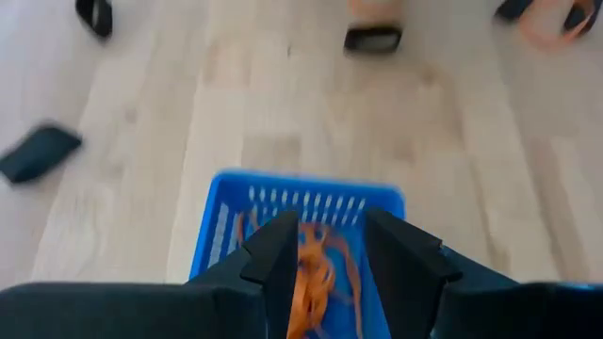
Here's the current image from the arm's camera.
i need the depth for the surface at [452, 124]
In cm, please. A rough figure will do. 26
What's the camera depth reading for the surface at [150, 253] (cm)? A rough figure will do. 22
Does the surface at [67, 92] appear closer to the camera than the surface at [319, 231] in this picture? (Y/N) N
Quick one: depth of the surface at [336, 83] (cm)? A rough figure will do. 28
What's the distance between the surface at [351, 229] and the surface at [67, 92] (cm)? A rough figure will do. 27
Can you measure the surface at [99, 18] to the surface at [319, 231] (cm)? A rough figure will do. 28
